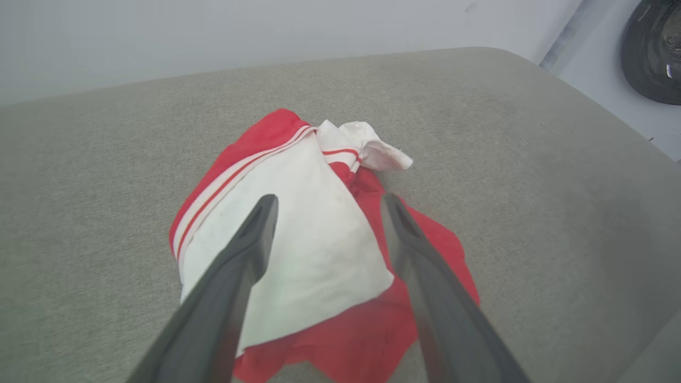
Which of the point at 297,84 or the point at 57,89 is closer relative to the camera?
the point at 297,84

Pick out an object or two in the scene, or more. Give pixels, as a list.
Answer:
- garment [314, 233]

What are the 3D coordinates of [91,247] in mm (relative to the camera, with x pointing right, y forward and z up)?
(-184, 187, -49)

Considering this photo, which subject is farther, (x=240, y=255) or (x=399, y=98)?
(x=399, y=98)

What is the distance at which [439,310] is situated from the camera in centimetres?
6.0

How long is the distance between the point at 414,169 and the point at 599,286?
198 millimetres

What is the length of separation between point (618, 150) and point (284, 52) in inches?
24.41

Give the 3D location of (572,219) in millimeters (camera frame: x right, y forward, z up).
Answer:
(244, 262, -39)

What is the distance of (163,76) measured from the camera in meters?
0.514

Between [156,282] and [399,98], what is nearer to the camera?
[156,282]

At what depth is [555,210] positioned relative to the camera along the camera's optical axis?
0.264 m

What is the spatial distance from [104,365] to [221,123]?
0.226 metres

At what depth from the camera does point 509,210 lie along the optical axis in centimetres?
25.4

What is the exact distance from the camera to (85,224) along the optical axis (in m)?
0.198

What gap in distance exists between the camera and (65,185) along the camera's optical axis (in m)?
0.218

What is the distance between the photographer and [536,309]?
0.672 feet

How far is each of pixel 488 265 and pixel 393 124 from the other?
18.1cm

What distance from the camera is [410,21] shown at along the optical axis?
2.113ft
